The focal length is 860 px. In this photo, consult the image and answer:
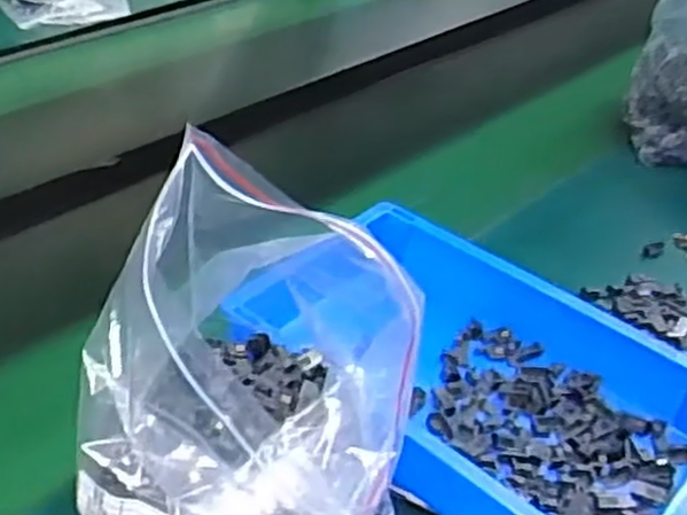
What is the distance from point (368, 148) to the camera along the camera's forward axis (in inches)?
51.25

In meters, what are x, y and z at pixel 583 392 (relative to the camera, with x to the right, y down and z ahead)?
(0.172, 0.097, 0.667)

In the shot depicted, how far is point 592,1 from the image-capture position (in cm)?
160.4

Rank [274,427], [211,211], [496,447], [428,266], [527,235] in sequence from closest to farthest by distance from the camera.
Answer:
[211,211] < [274,427] < [496,447] < [428,266] < [527,235]

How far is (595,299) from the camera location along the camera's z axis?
0.795 metres

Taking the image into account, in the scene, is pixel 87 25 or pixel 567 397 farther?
pixel 87 25

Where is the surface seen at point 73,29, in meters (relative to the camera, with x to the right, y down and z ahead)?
(-0.397, -0.337, 1.213)

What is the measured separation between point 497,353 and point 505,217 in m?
0.245

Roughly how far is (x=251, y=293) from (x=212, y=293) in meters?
0.128

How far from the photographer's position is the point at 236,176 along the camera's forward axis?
1.283 ft

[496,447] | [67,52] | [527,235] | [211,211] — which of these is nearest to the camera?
[211,211]

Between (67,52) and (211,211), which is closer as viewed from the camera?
(211,211)

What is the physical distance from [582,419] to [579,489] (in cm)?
7.1

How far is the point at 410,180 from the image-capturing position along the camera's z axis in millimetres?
962

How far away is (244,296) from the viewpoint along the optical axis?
61.1cm

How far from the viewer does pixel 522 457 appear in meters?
0.611

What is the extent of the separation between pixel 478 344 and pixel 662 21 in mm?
543

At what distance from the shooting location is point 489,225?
2.938 ft

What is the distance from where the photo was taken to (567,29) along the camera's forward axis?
1473 millimetres

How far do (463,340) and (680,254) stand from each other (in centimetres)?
29.3

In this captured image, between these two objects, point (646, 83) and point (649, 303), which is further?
point (646, 83)

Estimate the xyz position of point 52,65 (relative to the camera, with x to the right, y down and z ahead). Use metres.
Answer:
(-0.409, -0.269, 1.155)

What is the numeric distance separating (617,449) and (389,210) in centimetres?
25.6
